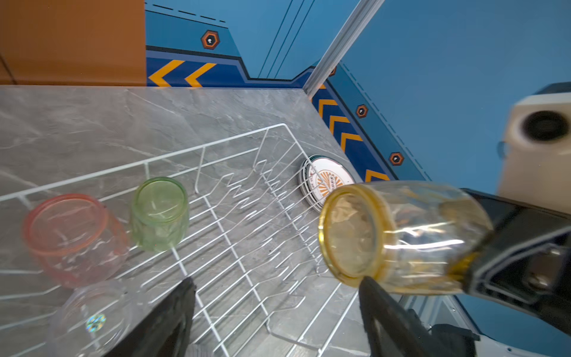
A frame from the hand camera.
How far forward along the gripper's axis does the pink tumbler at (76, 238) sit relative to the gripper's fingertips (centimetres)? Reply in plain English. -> The approach depth from the fingertips to the pink tumbler at (76, 238) is about 9.5cm.
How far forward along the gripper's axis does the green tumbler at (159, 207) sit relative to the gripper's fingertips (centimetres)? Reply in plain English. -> The approach depth from the fingertips to the green tumbler at (159, 207) is about 14.9cm.
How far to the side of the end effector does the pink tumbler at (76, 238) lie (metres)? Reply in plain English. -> The lateral move that lines the hand up with the pink tumbler at (76, 238) is 0.202m left.
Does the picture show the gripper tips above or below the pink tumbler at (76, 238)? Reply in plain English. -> In the picture, the gripper tips are below the pink tumbler at (76, 238).
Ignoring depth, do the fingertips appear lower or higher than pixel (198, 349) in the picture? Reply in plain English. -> The fingertips are higher in the picture.
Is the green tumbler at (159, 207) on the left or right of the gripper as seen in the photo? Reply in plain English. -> Relative to the gripper, the green tumbler at (159, 207) is on the left.
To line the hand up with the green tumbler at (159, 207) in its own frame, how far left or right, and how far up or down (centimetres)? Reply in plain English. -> Aligning the claw with the green tumbler at (159, 207) in the end effector's frame takes 14.7cm left and 5.9cm down.
